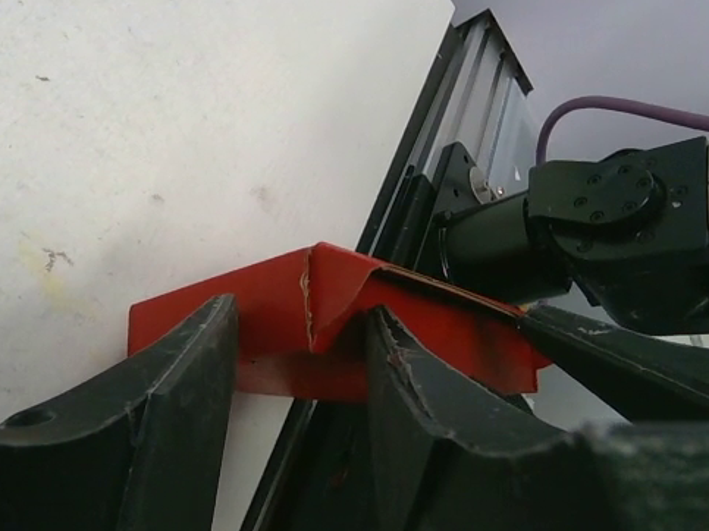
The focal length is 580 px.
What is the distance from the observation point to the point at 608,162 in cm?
28.0

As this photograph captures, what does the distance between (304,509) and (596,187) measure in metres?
0.193

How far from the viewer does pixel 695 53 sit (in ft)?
1.737

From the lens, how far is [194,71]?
0.765 feet

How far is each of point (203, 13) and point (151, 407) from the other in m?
0.215

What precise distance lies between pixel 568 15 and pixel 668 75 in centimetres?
11.1

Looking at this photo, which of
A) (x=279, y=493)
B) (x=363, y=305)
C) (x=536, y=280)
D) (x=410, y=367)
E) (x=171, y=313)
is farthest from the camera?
(x=536, y=280)

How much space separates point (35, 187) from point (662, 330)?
0.913 ft

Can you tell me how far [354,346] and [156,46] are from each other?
5.99 inches

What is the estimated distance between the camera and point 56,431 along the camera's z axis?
6.4 cm

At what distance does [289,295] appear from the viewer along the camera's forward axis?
14.0cm

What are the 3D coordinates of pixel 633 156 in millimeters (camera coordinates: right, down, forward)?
(132, -52, 280)

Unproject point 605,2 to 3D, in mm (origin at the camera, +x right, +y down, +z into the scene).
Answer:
(225, -236, 520)

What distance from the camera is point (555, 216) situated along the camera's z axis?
11.11 inches

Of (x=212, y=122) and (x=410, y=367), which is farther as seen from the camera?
(x=212, y=122)

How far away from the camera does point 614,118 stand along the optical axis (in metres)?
0.591

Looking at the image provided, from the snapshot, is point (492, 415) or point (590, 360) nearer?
point (492, 415)

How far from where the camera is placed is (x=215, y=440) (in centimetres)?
12.0

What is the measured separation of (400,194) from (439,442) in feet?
0.946

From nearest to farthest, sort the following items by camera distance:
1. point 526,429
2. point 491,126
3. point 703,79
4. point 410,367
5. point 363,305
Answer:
point 526,429, point 410,367, point 363,305, point 491,126, point 703,79

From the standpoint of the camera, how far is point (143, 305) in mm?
179

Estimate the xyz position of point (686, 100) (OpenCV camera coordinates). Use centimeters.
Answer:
(31.6, -15.8, 56.1)
